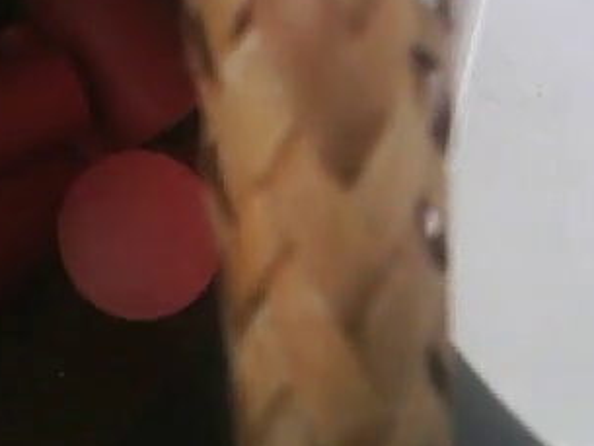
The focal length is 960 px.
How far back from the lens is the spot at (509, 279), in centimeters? About 33.1 cm from the camera.
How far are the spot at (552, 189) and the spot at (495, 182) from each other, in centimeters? ~1.9 cm
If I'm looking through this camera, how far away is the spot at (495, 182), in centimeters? It's roughly 32.6 cm from the lens.
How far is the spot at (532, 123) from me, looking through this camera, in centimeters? Its depth is about 32.2 cm.
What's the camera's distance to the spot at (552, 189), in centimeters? Maybe 32.5 cm.
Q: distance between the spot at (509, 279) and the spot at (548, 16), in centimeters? I'd say 9.0 cm.
